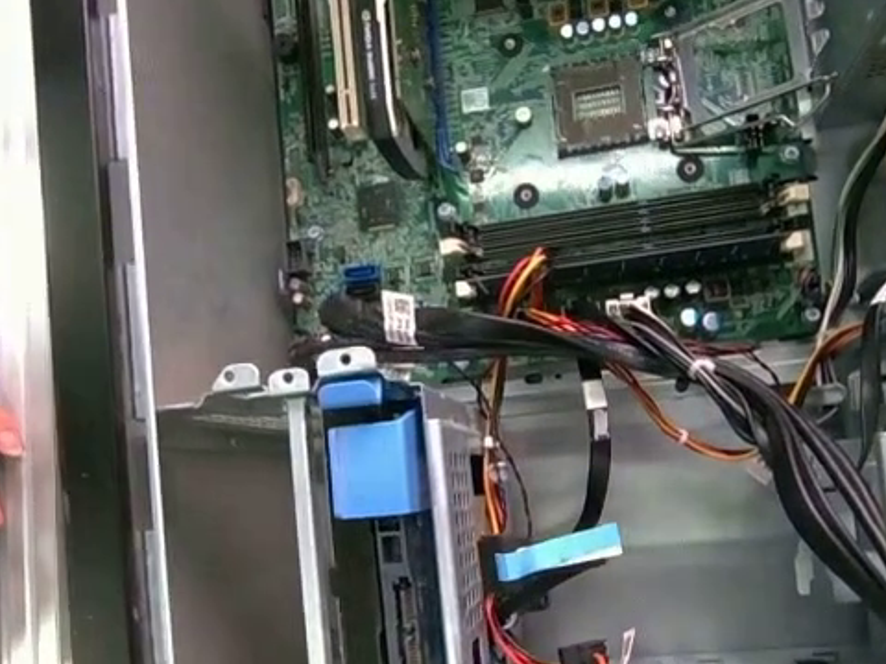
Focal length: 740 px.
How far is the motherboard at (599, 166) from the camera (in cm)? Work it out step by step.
Real size ≈ 24.8 cm
Edges: (285, 166), (813, 166)
Size in the image = 813 - 285 = 528 px
Distance = focal length · real size / size in the image = 740 · 24.8 / 528 = 34.8 cm
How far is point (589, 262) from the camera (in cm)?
30.7
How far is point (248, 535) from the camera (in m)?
0.301
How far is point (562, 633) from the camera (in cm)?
34.7
